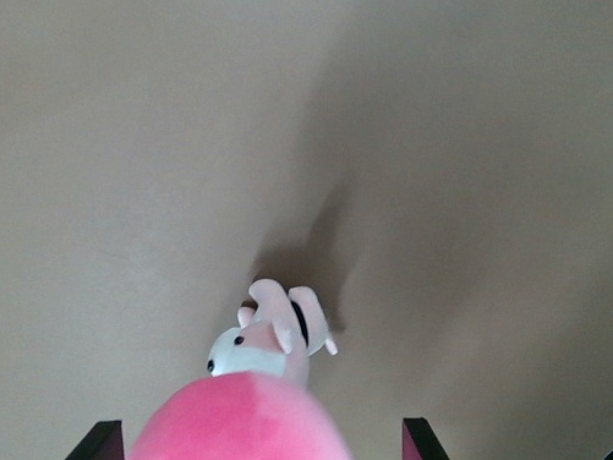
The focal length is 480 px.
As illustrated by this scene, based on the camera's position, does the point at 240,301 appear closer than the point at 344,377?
Yes

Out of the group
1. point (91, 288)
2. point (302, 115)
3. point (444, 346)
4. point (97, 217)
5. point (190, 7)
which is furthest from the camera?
point (444, 346)

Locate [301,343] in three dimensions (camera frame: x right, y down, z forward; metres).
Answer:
(-0.006, 0.137, 0.567)

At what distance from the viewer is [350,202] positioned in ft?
1.944

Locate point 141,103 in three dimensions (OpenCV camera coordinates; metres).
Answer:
(-0.186, -0.142, 0.534)

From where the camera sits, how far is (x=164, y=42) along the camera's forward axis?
0.508 metres

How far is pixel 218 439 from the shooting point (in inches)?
8.21

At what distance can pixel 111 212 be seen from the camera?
23.17 inches

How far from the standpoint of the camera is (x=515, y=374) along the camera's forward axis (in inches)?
28.40

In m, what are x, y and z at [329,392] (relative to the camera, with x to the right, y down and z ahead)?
(0.036, 0.253, 0.727)

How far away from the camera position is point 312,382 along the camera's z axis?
718 mm

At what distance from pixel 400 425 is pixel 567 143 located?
48.7 cm

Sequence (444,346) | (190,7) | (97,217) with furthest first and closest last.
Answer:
1. (444,346)
2. (97,217)
3. (190,7)

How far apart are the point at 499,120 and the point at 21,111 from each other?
0.547 meters

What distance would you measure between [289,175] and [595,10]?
0.367 m

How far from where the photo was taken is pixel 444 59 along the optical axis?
20.67 inches

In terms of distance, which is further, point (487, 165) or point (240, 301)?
point (240, 301)

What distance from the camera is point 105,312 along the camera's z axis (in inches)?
25.66

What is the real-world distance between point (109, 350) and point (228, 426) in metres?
0.538

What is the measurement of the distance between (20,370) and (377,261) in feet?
1.830

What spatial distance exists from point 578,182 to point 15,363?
2.690 ft

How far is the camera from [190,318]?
26.00 inches

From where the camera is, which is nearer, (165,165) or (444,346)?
(165,165)
